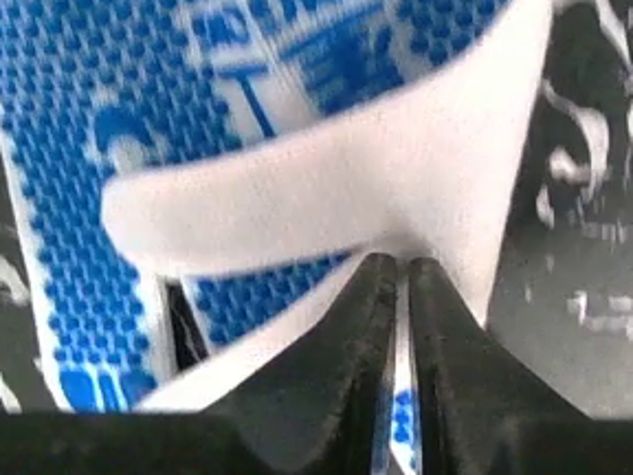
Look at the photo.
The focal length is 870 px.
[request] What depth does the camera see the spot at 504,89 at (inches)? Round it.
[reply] 5 inches from the camera.
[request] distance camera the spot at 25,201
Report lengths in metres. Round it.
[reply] Somewhere near 0.18 metres.
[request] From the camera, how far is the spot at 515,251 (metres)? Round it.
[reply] Its depth is about 0.16 metres.
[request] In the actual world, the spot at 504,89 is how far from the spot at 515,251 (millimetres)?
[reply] roughly 39 millimetres
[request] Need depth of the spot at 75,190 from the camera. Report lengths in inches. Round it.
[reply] Roughly 7 inches from the viewpoint.
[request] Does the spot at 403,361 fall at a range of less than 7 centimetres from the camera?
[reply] no
